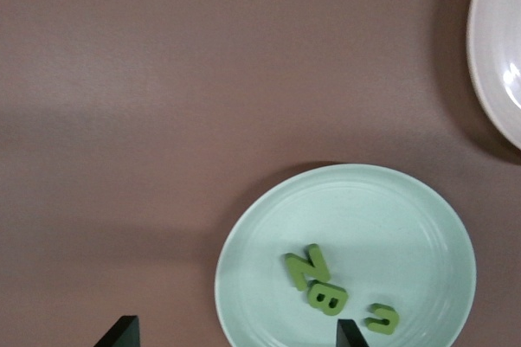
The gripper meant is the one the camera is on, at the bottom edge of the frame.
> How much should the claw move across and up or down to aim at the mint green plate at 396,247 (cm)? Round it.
Roughly 12cm right and 2cm up.
